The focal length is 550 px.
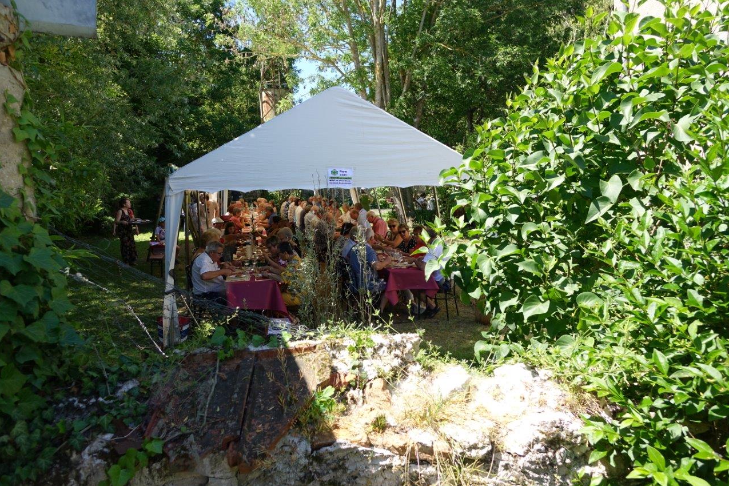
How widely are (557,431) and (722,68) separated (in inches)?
70.9

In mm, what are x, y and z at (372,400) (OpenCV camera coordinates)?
(41, 809, 2812)

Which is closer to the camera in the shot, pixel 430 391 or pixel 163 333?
pixel 430 391

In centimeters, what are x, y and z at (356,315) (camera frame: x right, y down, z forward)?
(-10, 88, 664)

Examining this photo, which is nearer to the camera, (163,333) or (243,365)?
(243,365)

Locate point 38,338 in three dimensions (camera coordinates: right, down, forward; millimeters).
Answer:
(-1432, 420, 2399)

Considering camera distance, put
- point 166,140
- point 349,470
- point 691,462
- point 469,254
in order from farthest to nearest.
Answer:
point 166,140 > point 469,254 > point 349,470 > point 691,462

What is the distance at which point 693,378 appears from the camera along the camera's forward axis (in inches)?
81.0

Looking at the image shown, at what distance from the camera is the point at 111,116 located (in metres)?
11.0

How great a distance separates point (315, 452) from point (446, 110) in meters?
20.1

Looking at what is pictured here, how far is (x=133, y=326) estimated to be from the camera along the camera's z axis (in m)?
3.49

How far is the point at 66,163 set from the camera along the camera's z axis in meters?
3.96

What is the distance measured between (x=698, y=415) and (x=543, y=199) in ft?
3.90

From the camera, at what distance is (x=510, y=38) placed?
58.9 ft

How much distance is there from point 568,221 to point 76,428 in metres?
2.50

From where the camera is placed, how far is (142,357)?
2.91 m

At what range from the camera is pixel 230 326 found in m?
4.22

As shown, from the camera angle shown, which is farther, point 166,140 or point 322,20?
point 166,140

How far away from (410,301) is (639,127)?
4.41 metres

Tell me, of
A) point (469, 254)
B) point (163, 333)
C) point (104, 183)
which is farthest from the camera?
point (104, 183)

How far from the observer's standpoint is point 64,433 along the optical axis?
2397 mm

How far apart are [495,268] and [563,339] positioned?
18.8 inches

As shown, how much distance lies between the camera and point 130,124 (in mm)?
12616
